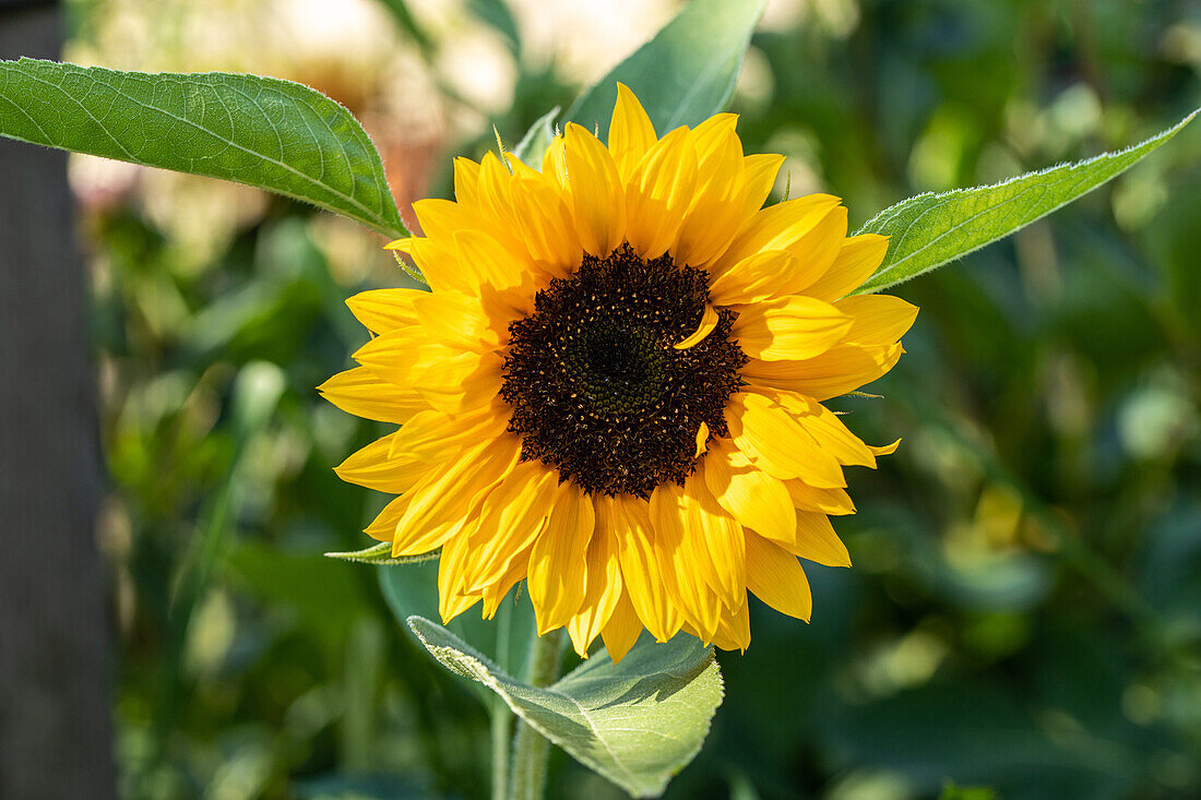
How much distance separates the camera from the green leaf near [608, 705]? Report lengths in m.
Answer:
Estimated at 0.326 meters.
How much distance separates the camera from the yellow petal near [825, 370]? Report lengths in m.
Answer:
Estimated at 0.339 meters.
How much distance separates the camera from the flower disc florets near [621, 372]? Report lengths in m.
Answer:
Estimated at 0.376 meters.
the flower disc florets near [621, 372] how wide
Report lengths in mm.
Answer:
Approximately 56 millimeters.
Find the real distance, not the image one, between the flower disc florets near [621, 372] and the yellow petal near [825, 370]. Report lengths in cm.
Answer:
Around 5.7 centimeters.
